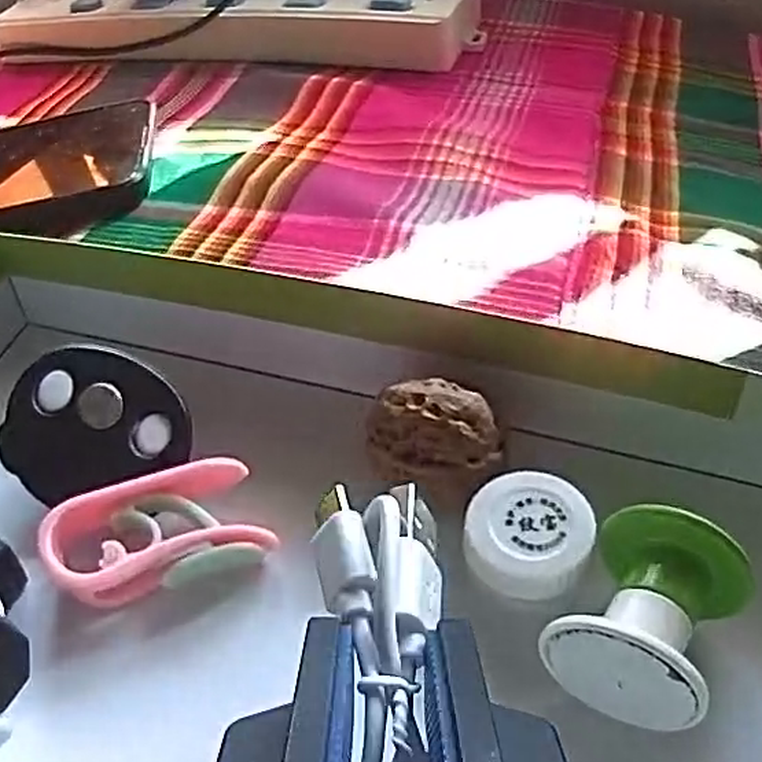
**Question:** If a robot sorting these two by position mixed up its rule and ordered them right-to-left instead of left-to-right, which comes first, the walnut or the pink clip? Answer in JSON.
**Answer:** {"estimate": "the walnut"}

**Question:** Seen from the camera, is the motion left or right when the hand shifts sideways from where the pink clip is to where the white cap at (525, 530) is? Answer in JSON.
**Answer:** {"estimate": "right"}

